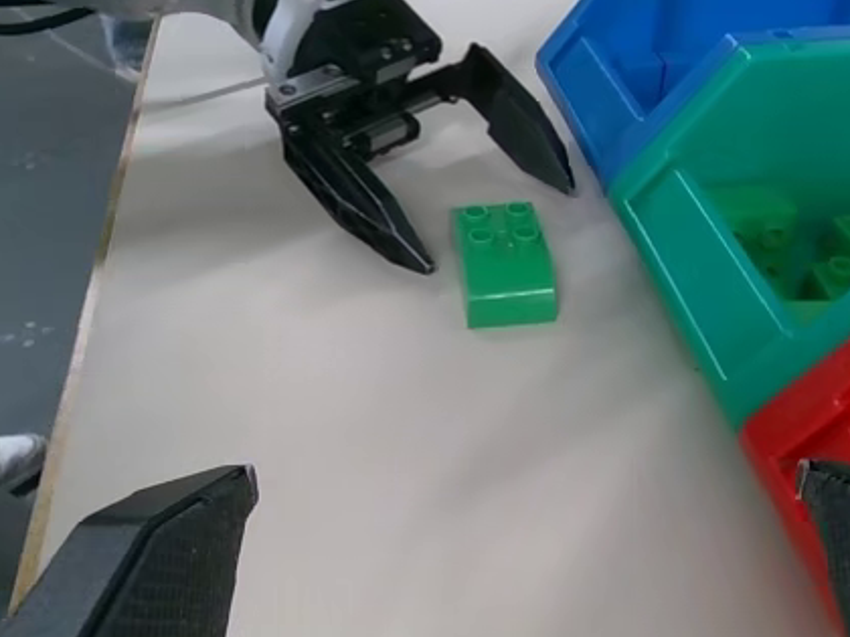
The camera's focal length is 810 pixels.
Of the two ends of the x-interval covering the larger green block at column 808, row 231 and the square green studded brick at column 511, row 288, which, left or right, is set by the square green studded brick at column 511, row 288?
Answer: Left.
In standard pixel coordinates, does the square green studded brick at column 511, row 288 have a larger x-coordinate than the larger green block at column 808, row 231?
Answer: No.
